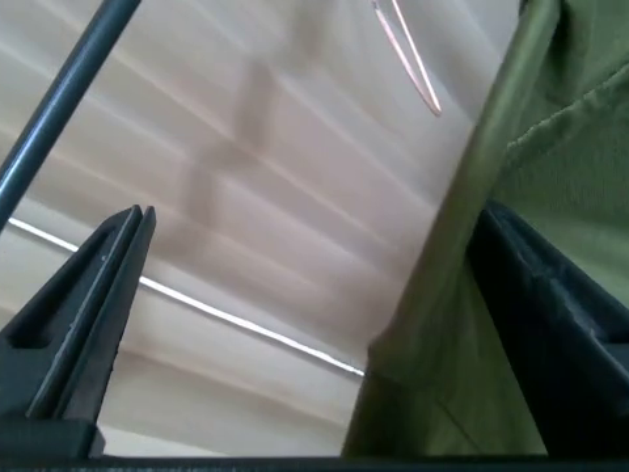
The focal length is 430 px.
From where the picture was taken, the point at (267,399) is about 845 mm away.
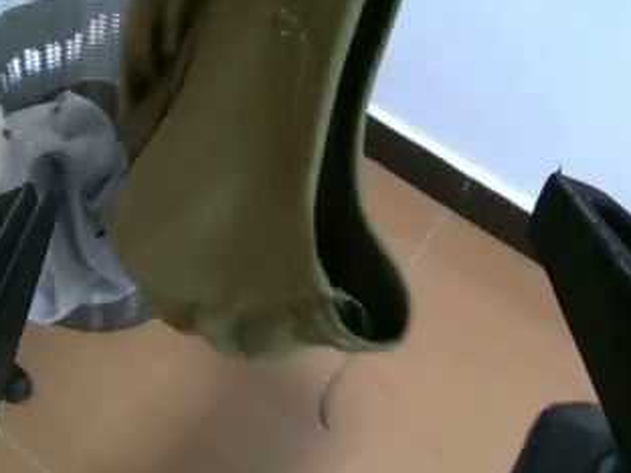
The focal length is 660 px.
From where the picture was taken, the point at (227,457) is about 854 mm away.
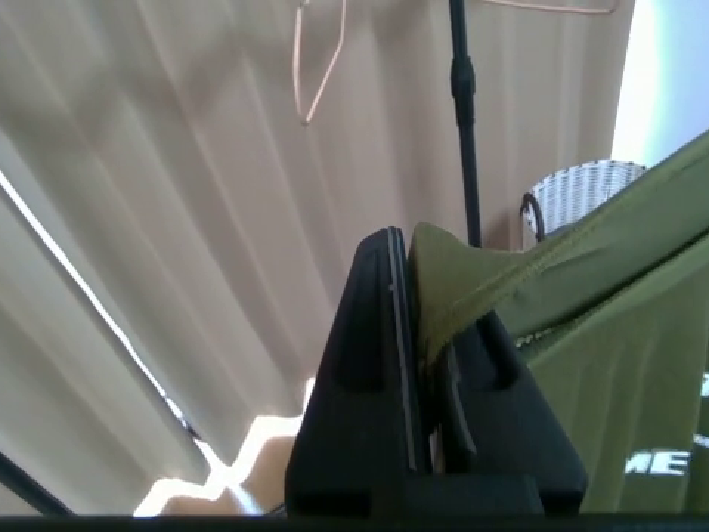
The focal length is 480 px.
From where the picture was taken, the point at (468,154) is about 709 mm away.
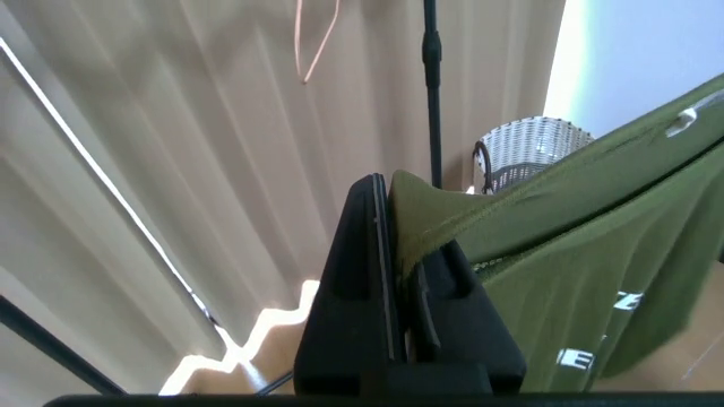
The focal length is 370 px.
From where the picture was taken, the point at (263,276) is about 1041 mm away.
